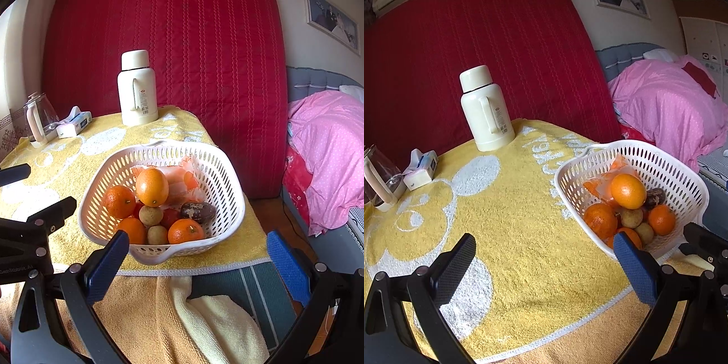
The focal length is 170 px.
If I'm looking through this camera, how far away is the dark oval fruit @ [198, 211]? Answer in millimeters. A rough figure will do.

196 millimetres

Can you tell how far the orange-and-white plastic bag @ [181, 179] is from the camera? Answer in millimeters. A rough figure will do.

219 millimetres

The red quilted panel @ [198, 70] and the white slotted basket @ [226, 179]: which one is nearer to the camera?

The white slotted basket

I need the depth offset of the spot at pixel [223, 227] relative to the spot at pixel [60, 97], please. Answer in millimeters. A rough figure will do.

-703 millimetres

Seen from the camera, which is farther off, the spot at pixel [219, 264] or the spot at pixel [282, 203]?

The spot at pixel [282, 203]

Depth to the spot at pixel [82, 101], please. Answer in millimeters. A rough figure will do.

916 millimetres

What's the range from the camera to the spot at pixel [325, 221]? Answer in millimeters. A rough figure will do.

648 millimetres

